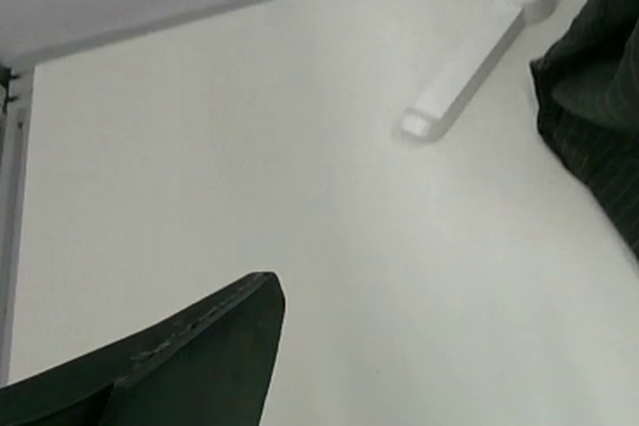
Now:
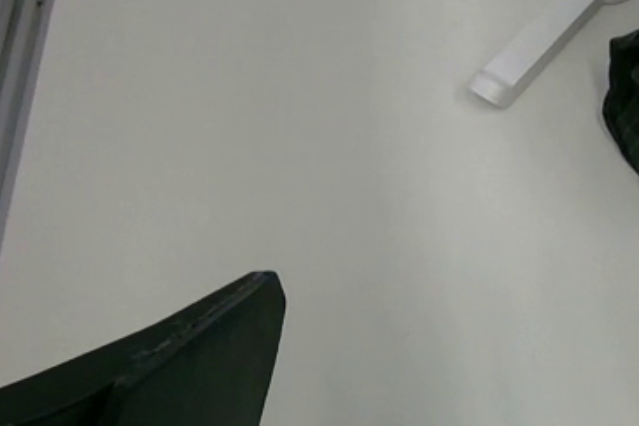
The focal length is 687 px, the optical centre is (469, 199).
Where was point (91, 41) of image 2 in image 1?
[69, 152]
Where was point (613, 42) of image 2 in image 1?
[532, 64]
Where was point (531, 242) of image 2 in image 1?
[486, 268]
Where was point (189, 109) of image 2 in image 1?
[163, 199]
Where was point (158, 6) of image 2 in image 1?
[123, 108]
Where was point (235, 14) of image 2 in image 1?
[193, 103]
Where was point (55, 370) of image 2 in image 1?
on the gripper
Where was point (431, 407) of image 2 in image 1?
out of view
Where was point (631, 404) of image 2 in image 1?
[596, 405]
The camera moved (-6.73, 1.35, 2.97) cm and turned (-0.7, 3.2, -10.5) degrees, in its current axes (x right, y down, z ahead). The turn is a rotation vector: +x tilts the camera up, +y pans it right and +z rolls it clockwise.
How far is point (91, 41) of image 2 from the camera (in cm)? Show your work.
In image 1: (69, 152)
Lens distortion: small
Without the rotation = (69, 152) rotated by (0.7, -3.2, 10.5) degrees = (32, 63)
Parallax in x = 32 - 91 = -59 px
Pixels from centre = 32 - 469 = -437 px
Depth = (focal length * move right - pixels from centre * move ahead) / parallax = (687 * (-6.73) - (-437) * 2.97) / (-59) = (-4623.51 - (-1297.89)) / (-59) = -3325.62 / (-59) = 56.4 cm
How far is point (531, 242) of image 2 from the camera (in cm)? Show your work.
In image 1: (486, 268)
Lens distortion: small
Without the rotation = (486, 268) rotated by (0.7, -3.2, 10.5) degrees = (436, 258)
Parallax in x = 436 - 531 = -95 px
Pixels from centre = 436 - 469 = -33 px
Depth = (focal length * move right - pixels from centre * move ahead) / parallax = (687 * (-6.73) - (-33) * 2.97) / (-95) = (-4623.51 - (-98.01)) / (-95) = -4525.5 / (-95) = 47.6 cm
